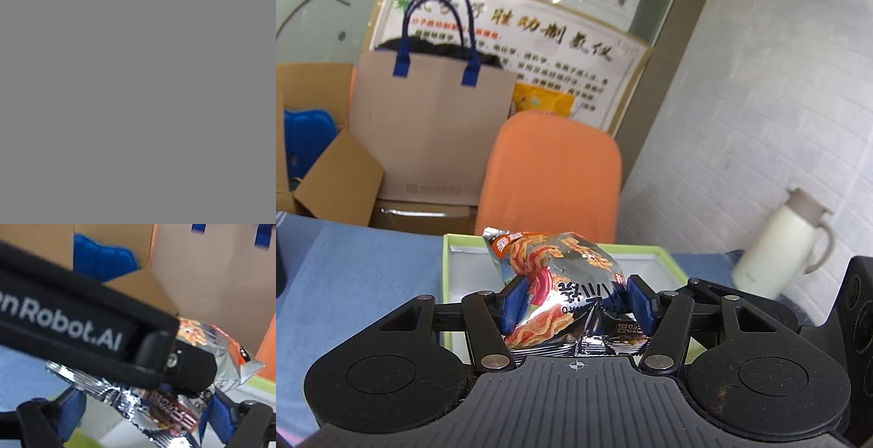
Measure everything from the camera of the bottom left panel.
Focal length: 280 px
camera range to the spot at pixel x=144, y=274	779 millimeters.
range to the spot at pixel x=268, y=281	662 millimeters.
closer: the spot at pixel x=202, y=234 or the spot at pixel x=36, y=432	The spot at pixel x=36, y=432.
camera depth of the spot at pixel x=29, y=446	66 millimeters.
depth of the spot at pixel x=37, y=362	386 millimeters.
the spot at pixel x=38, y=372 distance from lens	366 millimeters.
